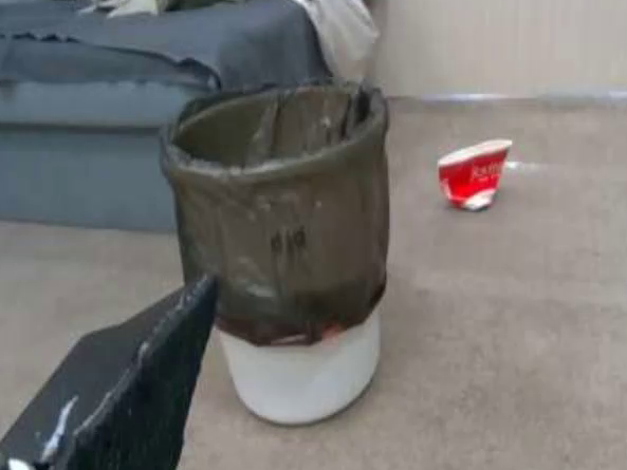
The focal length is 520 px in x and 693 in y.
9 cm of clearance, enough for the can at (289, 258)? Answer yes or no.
no
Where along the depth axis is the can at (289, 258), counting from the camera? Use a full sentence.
Looking through the camera, the can at (289, 258) is about 50.3 cm away.
